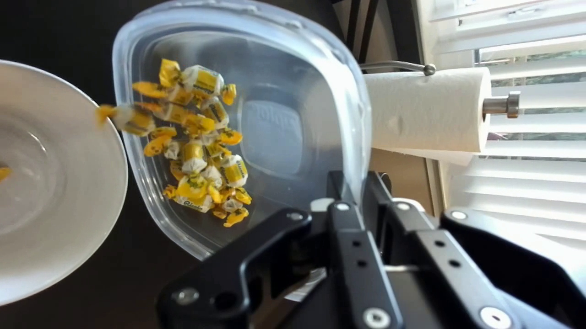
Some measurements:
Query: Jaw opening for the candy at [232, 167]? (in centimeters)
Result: 1.4
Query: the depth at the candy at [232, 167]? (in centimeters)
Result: 19.4
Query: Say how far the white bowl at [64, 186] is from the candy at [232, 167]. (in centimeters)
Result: 21.0
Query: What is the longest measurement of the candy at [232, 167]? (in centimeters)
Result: 1.9
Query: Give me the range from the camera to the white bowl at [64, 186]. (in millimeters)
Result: 308
